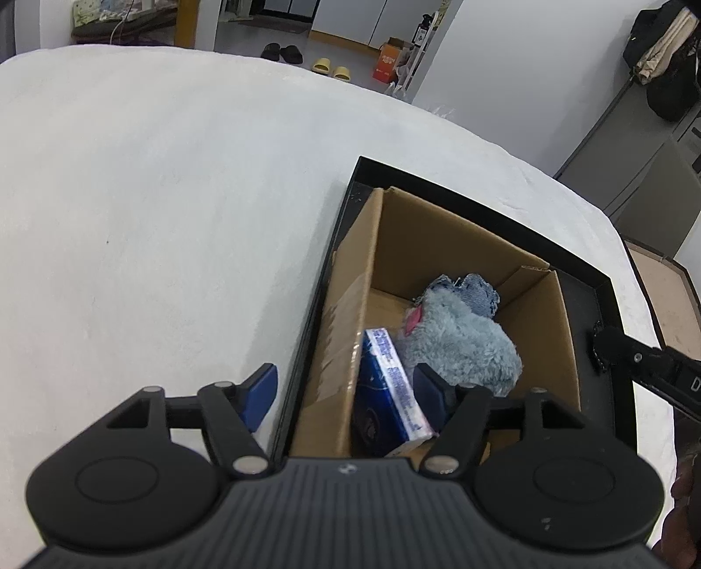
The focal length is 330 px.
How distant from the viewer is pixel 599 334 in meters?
0.314

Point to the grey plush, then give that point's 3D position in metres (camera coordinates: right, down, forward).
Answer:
(460, 346), at (0.064, 0.030, 0.175)

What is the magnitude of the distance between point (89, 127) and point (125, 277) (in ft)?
0.902

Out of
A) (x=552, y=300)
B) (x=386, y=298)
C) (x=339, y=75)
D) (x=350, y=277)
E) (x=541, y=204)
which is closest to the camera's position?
(x=350, y=277)

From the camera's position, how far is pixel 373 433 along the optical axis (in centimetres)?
16.2

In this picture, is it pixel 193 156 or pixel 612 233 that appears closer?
pixel 193 156

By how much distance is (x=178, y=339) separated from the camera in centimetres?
20.1

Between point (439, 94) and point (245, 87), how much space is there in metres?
1.178

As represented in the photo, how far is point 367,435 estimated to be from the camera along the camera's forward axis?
0.167m

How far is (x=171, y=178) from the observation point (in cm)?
27.7

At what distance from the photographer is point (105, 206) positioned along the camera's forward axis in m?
0.235

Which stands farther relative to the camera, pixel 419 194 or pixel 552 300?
pixel 419 194

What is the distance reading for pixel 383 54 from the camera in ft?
5.308

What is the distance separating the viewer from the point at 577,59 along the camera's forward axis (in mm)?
902

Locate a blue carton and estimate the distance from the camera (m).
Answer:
(390, 385), 0.162 m

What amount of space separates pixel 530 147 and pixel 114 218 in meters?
1.760

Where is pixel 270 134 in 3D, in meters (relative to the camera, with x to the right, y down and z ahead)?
(-0.094, -0.196, 0.362)

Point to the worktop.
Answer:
(154, 219)

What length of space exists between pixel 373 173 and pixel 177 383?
0.905 ft

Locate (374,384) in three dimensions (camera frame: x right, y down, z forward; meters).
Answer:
(0.014, 0.048, 0.165)
